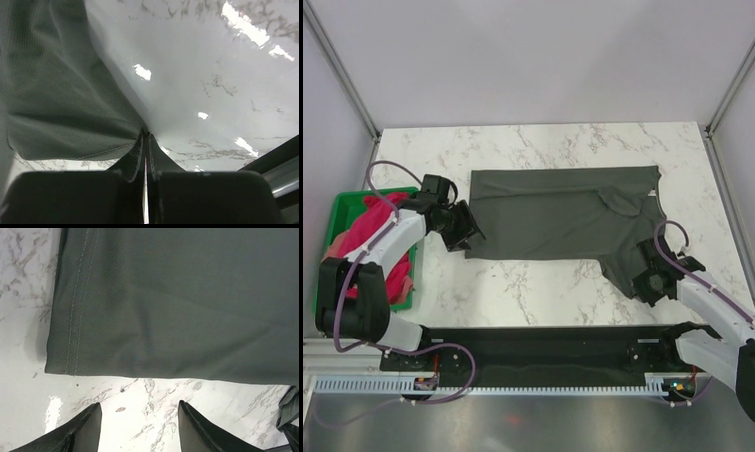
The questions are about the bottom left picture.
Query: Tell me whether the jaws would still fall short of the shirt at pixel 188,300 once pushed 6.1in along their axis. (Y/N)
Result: N
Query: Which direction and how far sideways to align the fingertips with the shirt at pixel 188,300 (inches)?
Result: Right: 1.6in
